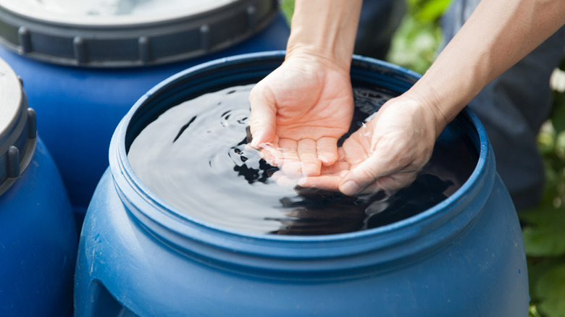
Between pixel (x=204, y=260) and pixel (x=457, y=90), the nearer to the camera turns out to be pixel (x=204, y=260).
Of pixel (x=243, y=115) and the barrel lip at (x=300, y=244), the shallower in depth is the barrel lip at (x=300, y=244).
Measured in 3D, the distance from the barrel lip at (x=300, y=244) to the blue plastic barrel at (x=295, y=269) is 0.029 meters.
Comparing how far pixel (x=78, y=127) and the blue plastic barrel at (x=295, y=269) are from the camera, the nearer is the blue plastic barrel at (x=295, y=269).
From pixel (x=243, y=115) to pixel (x=457, y=90) it is 0.310 meters.
The real-world distance between pixel (x=78, y=127) and pixel (x=204, y=260) is approximately 0.466 meters.
